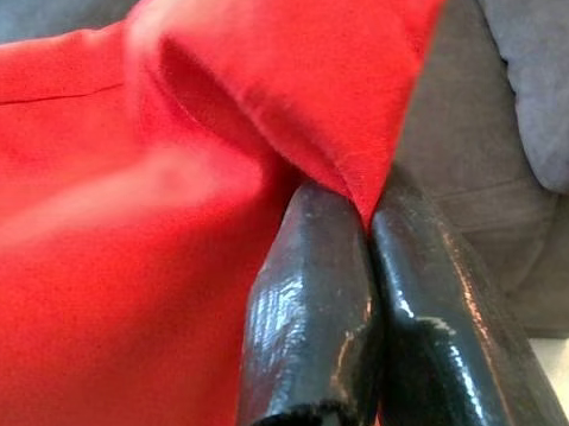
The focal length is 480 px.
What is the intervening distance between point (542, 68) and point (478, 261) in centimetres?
44.7

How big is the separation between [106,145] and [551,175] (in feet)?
1.296

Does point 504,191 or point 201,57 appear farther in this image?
point 504,191

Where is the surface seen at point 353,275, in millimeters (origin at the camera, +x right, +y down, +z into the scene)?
(9, 8, 60)

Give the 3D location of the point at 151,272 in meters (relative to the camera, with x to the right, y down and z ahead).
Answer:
(-0.024, 0.011, 0.086)

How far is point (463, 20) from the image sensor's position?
0.546 metres

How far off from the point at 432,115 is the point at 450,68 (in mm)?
69

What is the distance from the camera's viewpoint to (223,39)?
2.77 inches

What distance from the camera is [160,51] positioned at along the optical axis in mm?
75

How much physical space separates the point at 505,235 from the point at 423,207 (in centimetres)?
43.1

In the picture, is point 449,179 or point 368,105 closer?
point 368,105

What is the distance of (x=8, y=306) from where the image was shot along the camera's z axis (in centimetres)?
8.6

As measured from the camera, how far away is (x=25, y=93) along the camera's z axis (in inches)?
4.57

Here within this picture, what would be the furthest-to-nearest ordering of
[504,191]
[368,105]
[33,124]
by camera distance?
[504,191] > [33,124] > [368,105]

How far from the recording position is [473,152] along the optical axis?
0.449 meters

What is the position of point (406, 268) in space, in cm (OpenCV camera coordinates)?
(1.5, 0.7, 6.0)

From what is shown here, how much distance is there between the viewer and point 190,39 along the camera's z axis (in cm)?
7.2

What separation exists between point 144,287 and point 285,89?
4.4 cm

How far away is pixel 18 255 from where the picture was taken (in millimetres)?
89

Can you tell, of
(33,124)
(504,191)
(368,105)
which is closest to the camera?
(368,105)

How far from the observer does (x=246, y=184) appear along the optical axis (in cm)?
8.5

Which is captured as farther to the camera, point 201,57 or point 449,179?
point 449,179

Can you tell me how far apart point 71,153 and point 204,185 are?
0.044 metres
